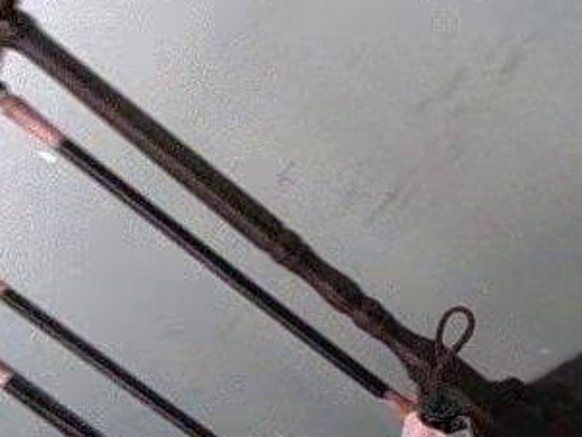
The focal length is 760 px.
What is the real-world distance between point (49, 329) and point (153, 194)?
7.61 inches

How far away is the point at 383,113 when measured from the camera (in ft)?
1.41

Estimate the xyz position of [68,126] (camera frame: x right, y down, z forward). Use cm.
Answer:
(-15.0, -6.2, 54.9)

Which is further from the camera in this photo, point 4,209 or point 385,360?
point 4,209

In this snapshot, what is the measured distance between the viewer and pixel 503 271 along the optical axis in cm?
46.3

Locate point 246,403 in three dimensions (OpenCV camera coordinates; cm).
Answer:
(-3.8, 16.5, 68.5)

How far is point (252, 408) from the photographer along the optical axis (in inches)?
27.02

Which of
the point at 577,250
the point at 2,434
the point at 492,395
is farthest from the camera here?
the point at 2,434

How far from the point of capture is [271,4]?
1.371 feet

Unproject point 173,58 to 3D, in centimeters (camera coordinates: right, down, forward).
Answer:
(-6.8, -9.5, 47.1)

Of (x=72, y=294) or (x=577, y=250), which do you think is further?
(x=72, y=294)

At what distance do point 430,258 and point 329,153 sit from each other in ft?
0.31

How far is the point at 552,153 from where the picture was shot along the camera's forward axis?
0.40 m

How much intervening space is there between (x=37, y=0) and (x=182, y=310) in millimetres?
260

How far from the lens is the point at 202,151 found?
510mm

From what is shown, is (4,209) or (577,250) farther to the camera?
(4,209)

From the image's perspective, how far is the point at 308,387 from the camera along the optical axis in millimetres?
630

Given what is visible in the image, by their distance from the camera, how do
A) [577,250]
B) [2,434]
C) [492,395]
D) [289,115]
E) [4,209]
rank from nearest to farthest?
[492,395]
[577,250]
[289,115]
[4,209]
[2,434]

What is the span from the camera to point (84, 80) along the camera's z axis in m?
0.28

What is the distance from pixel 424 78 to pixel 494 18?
0.05 m

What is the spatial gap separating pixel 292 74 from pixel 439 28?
94 millimetres

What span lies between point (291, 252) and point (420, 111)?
0.17 meters

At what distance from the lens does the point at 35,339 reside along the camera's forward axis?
2.507 ft
